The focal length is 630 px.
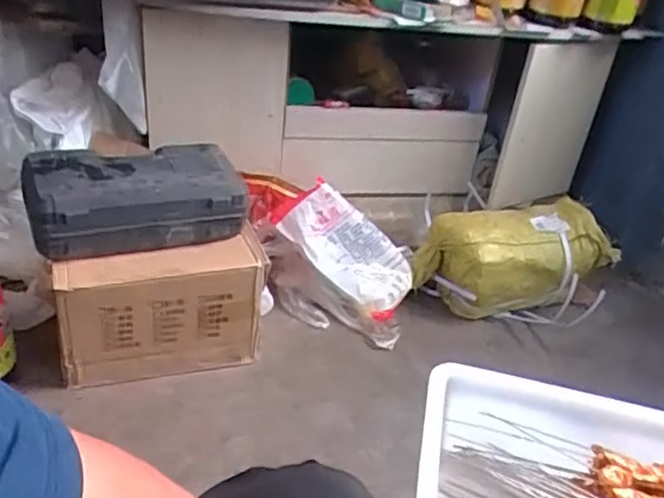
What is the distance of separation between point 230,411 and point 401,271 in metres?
0.479

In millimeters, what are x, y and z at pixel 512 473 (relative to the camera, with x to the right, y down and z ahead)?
(188, 235, 655)

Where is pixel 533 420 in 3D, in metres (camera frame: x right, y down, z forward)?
(0.217, 0.185, 0.674)

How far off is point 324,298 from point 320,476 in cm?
89.0

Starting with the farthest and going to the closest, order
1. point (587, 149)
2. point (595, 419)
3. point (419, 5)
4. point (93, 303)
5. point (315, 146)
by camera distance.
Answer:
1. point (587, 149)
2. point (315, 146)
3. point (419, 5)
4. point (93, 303)
5. point (595, 419)

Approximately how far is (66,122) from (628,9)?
1.142 metres

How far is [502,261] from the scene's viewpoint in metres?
1.283

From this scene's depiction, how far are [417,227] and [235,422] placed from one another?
0.671 meters

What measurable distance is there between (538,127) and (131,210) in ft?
3.052

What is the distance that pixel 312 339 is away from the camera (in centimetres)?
124.9

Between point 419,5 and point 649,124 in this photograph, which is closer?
point 419,5

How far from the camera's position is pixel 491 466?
2.182ft

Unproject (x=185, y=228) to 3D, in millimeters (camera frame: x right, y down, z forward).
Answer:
(-235, -32, 1002)

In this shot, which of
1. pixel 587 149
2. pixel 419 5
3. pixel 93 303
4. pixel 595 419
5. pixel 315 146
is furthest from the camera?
pixel 587 149

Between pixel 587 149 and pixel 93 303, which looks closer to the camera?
pixel 93 303

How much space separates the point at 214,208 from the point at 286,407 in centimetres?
35.4

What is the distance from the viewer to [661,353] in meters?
1.265

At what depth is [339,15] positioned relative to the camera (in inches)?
43.46

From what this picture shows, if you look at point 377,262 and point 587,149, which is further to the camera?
point 587,149

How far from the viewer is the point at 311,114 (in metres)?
1.273

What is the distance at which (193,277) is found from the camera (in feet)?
3.224

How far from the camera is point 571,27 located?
132.4 cm

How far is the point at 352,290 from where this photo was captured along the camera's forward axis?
1.263 m
